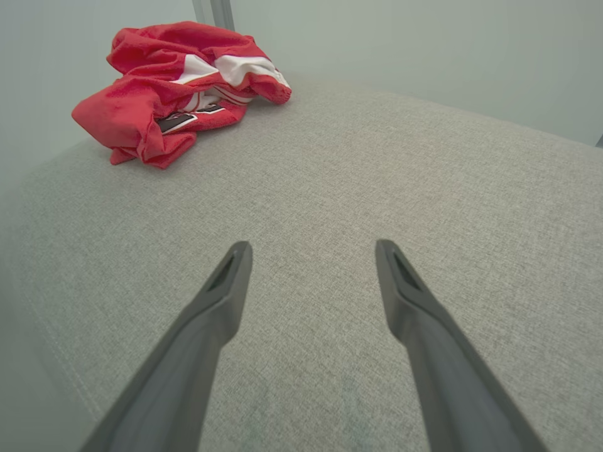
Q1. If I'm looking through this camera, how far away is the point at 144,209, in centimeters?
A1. Approximately 29 cm

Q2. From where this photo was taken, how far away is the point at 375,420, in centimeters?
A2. Approximately 16 cm

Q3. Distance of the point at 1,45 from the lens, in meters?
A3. Approximately 0.53 m

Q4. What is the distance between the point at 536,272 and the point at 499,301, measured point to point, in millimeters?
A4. Approximately 40 mm

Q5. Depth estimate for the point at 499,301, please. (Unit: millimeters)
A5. Approximately 193 mm

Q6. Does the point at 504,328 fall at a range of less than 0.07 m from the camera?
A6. No

